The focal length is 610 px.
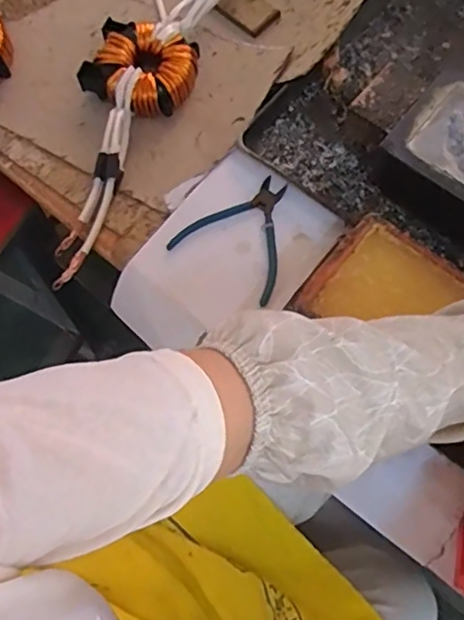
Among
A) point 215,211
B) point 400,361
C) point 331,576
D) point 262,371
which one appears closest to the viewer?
point 262,371

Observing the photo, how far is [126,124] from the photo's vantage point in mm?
720

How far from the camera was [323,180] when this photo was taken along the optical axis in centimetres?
68.7

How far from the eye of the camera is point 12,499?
23.0 cm

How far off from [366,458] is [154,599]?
0.980 feet

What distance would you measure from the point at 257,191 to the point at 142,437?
0.453 meters

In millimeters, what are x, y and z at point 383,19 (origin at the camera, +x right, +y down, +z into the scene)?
(201, -386, 769)

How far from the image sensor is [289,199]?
67.8cm

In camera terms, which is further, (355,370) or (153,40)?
(153,40)

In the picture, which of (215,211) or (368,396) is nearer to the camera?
(368,396)

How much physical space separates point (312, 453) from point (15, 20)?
75.4 centimetres

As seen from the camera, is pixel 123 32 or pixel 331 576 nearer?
pixel 331 576

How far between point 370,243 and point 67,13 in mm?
546

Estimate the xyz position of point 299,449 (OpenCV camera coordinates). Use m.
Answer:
(0.034, 0.070, 0.321)

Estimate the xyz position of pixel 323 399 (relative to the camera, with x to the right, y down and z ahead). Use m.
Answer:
(0.046, 0.043, 0.310)

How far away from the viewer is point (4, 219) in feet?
2.450

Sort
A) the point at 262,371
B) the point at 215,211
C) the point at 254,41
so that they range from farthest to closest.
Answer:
the point at 254,41 → the point at 215,211 → the point at 262,371

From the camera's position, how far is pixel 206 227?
0.665m

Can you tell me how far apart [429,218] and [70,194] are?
1.359ft

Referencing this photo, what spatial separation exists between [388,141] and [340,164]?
0.097 m

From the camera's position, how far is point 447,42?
0.761m

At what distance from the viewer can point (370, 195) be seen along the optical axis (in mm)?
678

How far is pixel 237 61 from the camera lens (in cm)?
76.9
